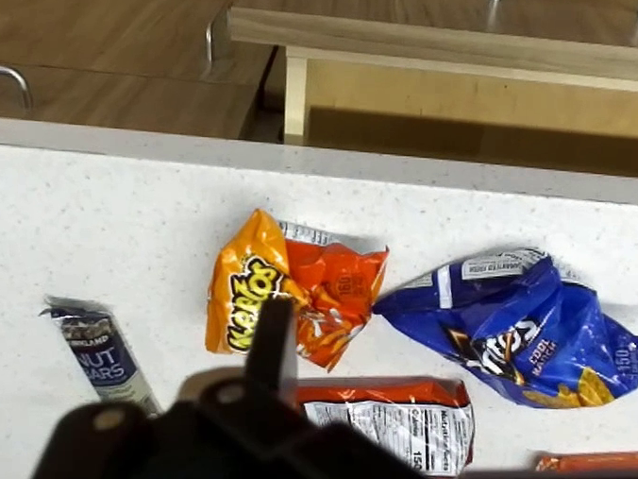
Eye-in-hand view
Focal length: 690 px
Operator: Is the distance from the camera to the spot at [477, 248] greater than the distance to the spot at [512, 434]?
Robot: no
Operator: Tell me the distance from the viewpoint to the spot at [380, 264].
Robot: Around 16.0 inches.
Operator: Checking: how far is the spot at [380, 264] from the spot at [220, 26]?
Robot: That's roughly 14.9 inches.
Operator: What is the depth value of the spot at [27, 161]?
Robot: Maybe 16.5 inches.
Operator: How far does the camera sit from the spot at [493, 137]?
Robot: Around 21.6 inches.
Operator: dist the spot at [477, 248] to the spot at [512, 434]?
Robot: 7.1 inches or so.
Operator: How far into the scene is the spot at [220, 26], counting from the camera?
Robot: 26.8 inches.
